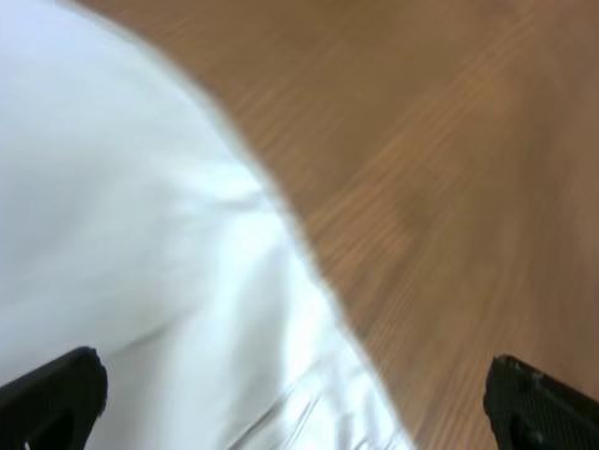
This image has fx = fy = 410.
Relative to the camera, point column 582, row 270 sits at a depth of 16 inches.
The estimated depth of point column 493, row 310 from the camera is 14 inches.
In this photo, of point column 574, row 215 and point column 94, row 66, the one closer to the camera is point column 94, row 66.
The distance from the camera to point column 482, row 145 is 15 inches.
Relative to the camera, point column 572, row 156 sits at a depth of 17 inches.
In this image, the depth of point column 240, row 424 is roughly 9 inches.
